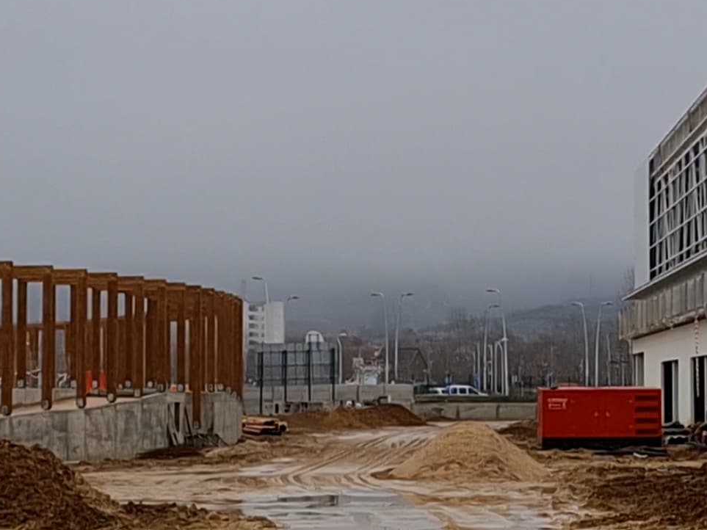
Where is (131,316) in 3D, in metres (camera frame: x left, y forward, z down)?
(5.58, 41.48, 1.28)

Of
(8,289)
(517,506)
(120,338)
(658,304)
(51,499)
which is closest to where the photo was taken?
(51,499)

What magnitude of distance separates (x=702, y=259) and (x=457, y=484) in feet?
87.6

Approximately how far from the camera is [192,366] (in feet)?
153

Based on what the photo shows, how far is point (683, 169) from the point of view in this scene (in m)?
66.3

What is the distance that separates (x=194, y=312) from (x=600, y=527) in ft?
86.6

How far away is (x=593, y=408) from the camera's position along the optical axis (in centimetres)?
4521

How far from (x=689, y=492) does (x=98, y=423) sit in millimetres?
15864

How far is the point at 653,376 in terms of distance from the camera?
2909 inches

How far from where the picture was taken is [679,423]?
57.4 meters

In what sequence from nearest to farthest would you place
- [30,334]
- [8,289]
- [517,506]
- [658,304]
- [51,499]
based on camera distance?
[51,499], [517,506], [8,289], [30,334], [658,304]

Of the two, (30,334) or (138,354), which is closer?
(138,354)

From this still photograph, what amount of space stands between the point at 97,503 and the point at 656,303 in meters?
49.3

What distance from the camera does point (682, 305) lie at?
61.6m

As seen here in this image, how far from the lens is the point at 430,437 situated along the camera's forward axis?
189ft

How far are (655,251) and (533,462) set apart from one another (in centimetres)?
3926

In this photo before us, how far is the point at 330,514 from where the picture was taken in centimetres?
2541

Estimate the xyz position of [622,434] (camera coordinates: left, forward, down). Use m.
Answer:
(-7.49, 45.01, 4.75)

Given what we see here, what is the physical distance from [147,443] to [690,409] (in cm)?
2771

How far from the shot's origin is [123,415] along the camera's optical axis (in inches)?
1560

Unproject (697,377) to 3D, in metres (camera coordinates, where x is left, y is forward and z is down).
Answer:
(-12.81, 59.87, 4.21)

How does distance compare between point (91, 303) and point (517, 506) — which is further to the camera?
point (91, 303)

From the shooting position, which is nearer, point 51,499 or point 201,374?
point 51,499
